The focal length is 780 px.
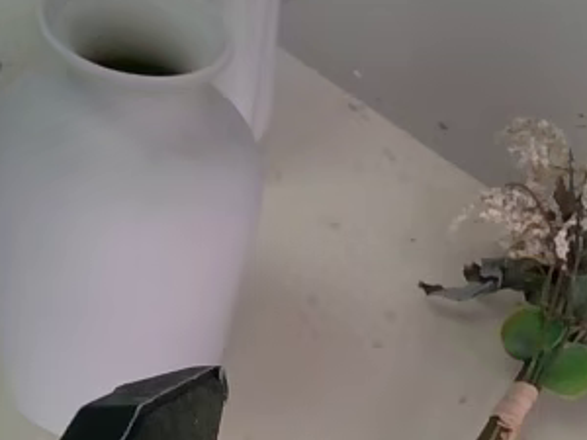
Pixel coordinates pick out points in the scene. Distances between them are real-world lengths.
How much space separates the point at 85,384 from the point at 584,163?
0.242 m

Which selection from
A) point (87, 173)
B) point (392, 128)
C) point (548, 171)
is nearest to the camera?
point (87, 173)

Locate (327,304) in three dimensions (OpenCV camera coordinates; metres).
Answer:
(0.016, 0.039, 0.358)

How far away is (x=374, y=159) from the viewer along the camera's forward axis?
44.1cm

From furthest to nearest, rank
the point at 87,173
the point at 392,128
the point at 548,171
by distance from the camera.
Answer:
the point at 392,128 → the point at 548,171 → the point at 87,173

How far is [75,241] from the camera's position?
21.1 centimetres

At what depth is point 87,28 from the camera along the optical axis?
0.212 metres

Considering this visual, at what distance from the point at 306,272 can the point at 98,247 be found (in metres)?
0.170

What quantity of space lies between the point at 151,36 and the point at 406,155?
0.832 ft

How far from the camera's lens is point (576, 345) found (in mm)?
308

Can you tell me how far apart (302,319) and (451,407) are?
78mm

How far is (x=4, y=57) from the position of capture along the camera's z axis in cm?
42.4

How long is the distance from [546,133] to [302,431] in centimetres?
18.5

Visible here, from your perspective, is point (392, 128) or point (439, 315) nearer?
point (439, 315)

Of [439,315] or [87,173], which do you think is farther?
[439,315]

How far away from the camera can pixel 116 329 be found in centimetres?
22.5

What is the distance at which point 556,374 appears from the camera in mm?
304

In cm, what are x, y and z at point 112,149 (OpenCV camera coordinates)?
(-4.3, -1.7, 19.9)

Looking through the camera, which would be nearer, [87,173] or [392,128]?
[87,173]

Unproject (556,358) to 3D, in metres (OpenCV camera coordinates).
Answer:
(0.109, 0.057, 0.306)

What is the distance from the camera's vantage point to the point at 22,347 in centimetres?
24.6

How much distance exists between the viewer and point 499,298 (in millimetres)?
383

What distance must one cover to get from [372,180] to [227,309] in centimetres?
19.5
